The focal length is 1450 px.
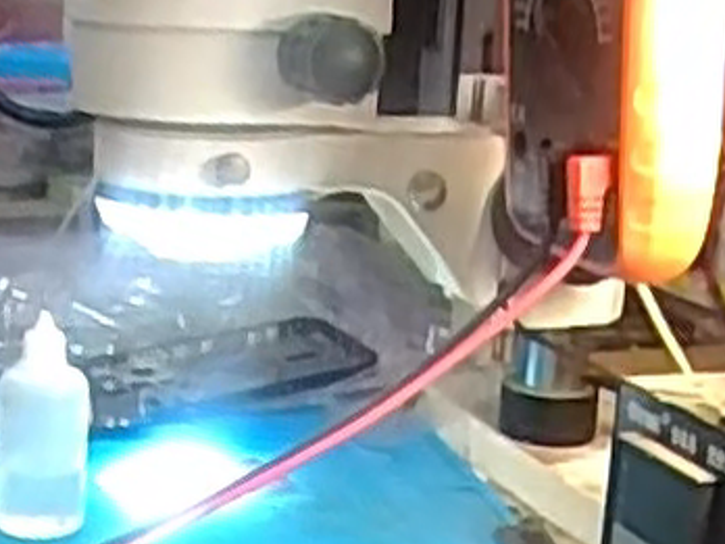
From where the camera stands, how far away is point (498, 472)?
64.7 cm

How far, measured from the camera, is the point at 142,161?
56.8 cm

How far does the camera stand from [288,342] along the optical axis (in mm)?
794

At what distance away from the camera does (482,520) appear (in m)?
0.603

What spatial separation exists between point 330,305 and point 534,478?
0.857ft

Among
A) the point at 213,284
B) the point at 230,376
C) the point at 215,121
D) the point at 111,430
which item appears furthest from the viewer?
the point at 213,284

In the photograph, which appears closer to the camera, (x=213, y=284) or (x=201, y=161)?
(x=201, y=161)

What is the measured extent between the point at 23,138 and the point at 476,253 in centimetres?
66.1

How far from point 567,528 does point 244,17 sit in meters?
0.247

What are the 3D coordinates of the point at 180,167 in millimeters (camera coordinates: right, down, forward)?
(-71, -41, 562)

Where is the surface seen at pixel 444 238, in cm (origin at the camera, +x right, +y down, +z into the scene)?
(3.4, -1.4, 60.1)

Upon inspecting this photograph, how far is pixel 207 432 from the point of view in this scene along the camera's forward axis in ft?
2.313

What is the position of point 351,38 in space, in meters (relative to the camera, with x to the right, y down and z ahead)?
(-0.004, -0.083, 0.520)

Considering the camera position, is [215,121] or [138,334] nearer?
[215,121]

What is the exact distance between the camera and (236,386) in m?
0.746

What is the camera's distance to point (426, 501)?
0.616m

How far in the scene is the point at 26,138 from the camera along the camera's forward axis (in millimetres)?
1166

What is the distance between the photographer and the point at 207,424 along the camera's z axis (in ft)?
2.323

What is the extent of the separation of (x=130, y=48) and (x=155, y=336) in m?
0.280

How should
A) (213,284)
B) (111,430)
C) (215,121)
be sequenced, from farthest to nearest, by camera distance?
1. (213,284)
2. (111,430)
3. (215,121)

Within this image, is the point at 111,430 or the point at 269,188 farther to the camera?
the point at 111,430

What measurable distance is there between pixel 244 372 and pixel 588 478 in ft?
0.719

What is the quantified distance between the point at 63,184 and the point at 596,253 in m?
0.726
